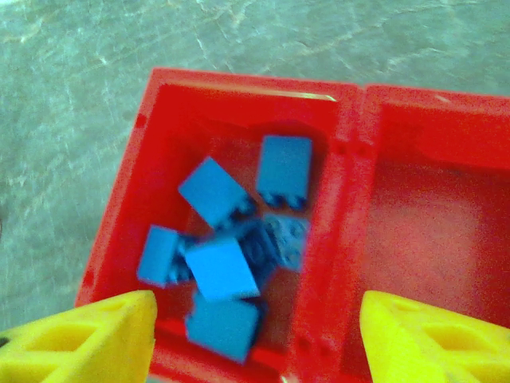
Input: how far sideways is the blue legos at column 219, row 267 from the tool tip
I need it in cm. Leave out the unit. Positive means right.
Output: -2.2
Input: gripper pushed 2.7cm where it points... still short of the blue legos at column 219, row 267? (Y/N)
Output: Y
